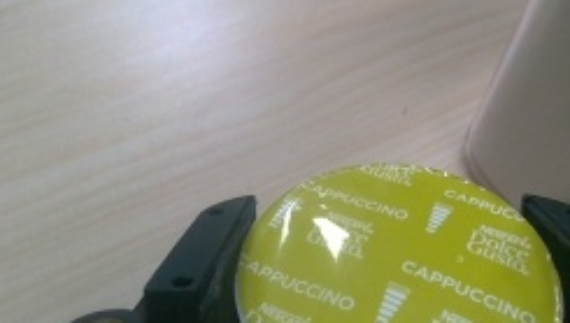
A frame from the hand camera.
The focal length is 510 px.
### what depth is the yellow-green cappuccino capsule near [399, 293] at
If something is missing from the image, reply 'none'.
Looks like 7.3 cm.

